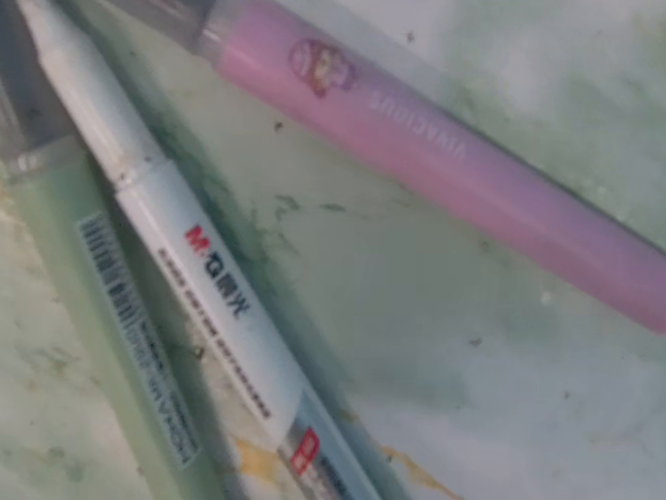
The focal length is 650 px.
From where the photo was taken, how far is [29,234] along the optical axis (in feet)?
0.33

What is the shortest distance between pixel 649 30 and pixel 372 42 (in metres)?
0.04

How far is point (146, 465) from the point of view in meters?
0.11

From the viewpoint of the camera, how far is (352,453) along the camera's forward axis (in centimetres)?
11.9

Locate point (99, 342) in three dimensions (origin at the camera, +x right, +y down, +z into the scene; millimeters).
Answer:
(-37, 13, 103)

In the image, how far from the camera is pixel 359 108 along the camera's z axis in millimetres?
91

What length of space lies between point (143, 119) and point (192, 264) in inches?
0.89

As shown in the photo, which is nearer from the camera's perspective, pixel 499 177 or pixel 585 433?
pixel 499 177

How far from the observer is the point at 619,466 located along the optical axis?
0.12 m

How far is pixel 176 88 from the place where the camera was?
9.9cm

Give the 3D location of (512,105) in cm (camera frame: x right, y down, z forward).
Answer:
(2.8, -2.1, 9.9)

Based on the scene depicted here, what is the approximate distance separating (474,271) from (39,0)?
77 mm

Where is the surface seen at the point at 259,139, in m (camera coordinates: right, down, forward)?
(-0.011, -0.017, 0.101)

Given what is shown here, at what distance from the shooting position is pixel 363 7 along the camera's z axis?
9.5 cm

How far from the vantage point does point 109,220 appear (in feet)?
0.34

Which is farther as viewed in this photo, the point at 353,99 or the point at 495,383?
the point at 495,383

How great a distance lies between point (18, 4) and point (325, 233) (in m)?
0.06

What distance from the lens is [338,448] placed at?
112 mm

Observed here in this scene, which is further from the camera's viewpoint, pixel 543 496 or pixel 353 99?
pixel 543 496

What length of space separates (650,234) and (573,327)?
1.8cm

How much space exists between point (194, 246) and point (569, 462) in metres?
0.07
